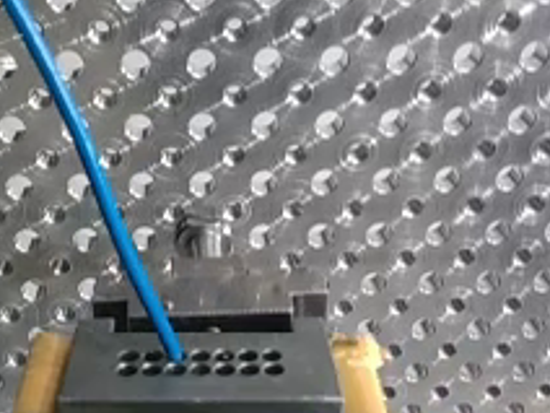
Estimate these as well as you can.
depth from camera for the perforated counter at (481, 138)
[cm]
It's roughly 26.3 centimeters from the lens.
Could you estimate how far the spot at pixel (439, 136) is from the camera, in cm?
Roughly 26.1 centimeters.
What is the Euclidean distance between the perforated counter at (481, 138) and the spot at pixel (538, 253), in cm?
Just about 5.1 centimeters.
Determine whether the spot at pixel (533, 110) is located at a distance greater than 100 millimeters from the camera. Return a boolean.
true
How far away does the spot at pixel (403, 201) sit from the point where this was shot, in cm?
I'd estimate 27.0 centimeters.
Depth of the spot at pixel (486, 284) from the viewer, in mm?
I'd estimate 289 millimeters.
